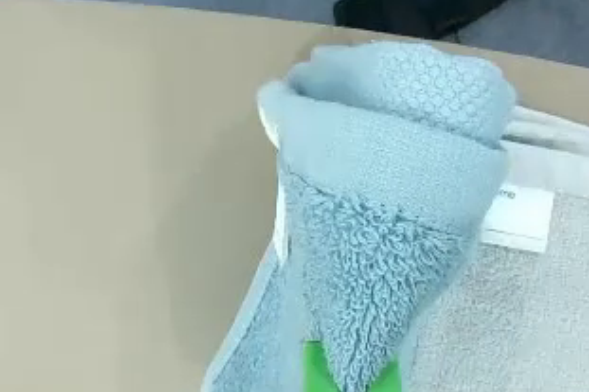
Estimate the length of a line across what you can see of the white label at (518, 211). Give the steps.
Real span: about 2.4 cm
Edges: (512, 246), (523, 188)
Apparent span = sqrt((523 - 512)^2 + (246 - 188)^2) = 59 px
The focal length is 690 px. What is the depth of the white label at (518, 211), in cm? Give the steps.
Distance from the camera = focal length * real span / apparent span = 690 * 2.4 / 59 = 28.1 cm
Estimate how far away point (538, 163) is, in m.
0.276
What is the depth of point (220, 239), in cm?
31.4
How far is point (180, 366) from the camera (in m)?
0.328
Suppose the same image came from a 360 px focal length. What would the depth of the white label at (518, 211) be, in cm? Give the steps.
Distance from the camera = focal length * real span / apparent span = 360 * 2.4 / 59 = 14.6 cm
